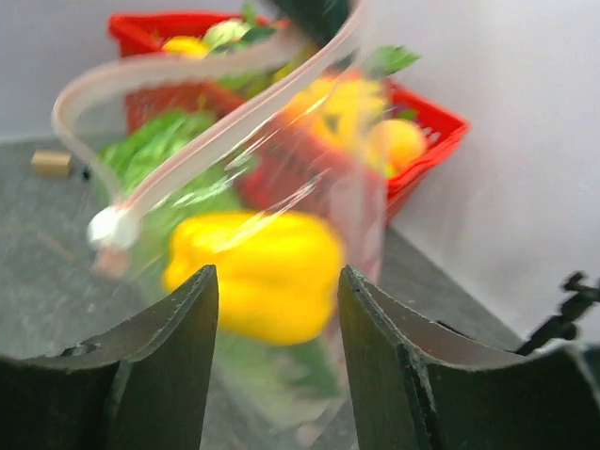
When you look at this picture and think about how far things are from the camera, which would you say is nearer, the spot at <163, 319> or the spot at <383, 56>?
Answer:
spot at <163, 319>
Of the spot at <511, 313> and the spot at <578, 35>, which lies nearer to the camera?
Answer:
spot at <578, 35>
Estimate the true distance between the spot at <474, 40> and the spot at <578, 35>. Answer in cm. Leave out the unit.
Answer:
13.9
